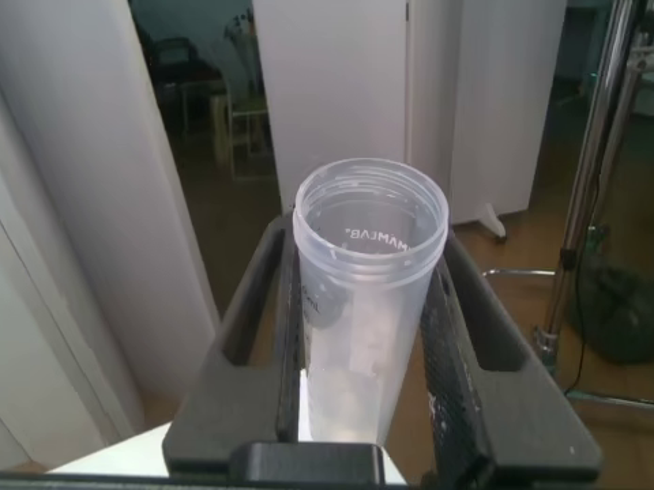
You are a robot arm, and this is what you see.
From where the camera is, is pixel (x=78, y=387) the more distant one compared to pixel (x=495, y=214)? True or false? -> False.
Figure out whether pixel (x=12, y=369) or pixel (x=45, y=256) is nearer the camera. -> Pixel (x=45, y=256).
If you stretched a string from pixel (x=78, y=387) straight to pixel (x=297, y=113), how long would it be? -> 0.848 meters.
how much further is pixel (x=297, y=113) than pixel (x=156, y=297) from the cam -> 0.204 meters.
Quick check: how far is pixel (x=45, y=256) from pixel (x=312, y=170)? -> 0.769 meters.
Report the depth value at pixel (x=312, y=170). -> 1.328 meters.
